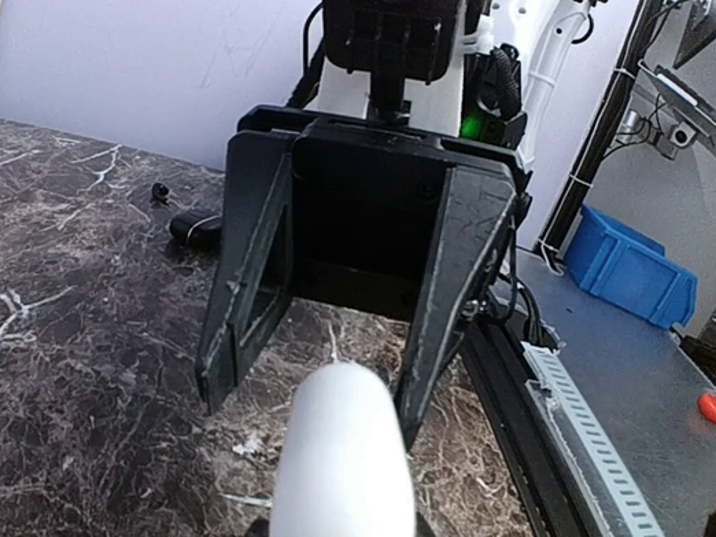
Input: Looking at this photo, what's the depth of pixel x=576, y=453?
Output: Pixel x=576, y=453 sits 31.6 centimetres from the camera.
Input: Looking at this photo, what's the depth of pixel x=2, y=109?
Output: Pixel x=2, y=109 sits 59.0 centimetres from the camera.
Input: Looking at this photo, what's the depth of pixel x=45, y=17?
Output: Pixel x=45, y=17 sits 54.1 centimetres from the camera.
